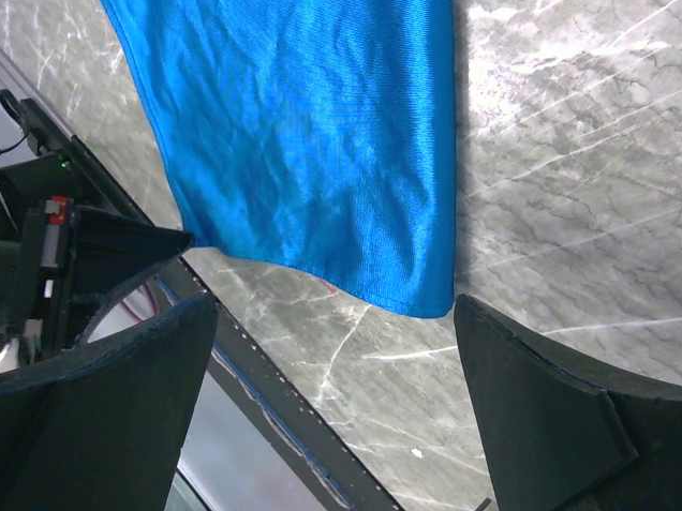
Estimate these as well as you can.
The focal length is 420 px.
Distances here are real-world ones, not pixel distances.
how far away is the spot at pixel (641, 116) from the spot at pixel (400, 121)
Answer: 8.9 cm.
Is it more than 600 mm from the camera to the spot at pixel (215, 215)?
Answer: No.
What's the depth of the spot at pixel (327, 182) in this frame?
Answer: 23.3 cm.
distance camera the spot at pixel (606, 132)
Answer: 14.6 cm.
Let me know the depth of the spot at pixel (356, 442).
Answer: 34.6 cm.
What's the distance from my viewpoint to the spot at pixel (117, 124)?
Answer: 36.8 cm.
